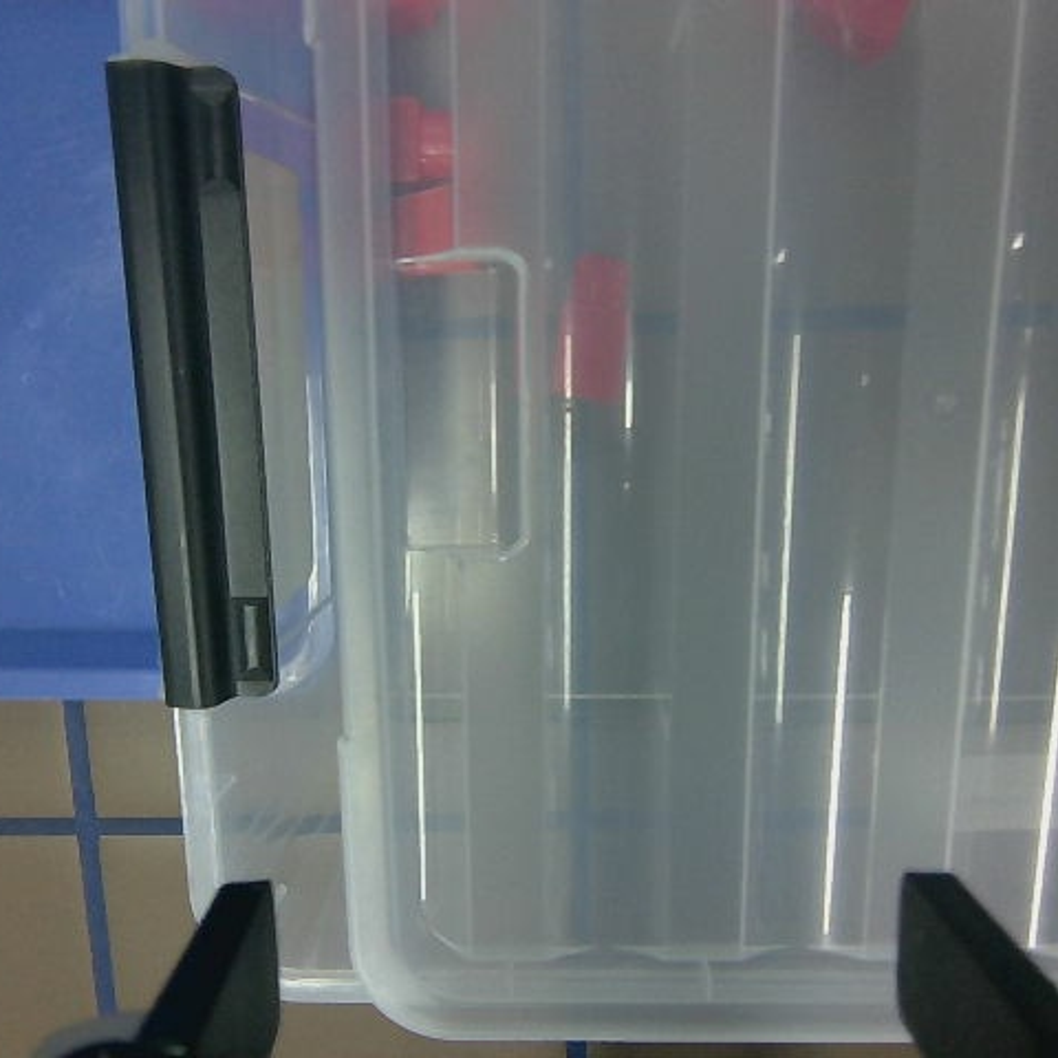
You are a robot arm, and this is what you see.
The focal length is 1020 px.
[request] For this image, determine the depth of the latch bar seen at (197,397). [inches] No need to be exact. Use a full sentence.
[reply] The camera is separated from the latch bar seen at (197,397) by 11 in.
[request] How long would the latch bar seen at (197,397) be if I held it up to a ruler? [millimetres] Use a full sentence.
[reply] The true length of the latch bar seen at (197,397), not its pixel size, is 176 mm.
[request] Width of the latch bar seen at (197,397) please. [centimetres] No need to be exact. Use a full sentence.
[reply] The span of the latch bar seen at (197,397) from edge to edge is 3 cm.
